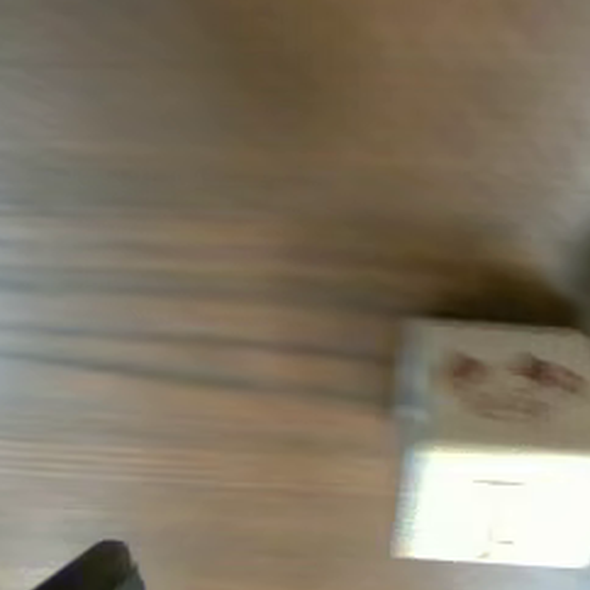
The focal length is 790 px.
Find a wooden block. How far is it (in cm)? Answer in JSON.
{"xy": [513, 464], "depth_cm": 11.8}
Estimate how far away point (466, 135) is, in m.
0.12
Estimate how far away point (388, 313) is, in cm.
14.0
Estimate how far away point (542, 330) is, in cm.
14.0
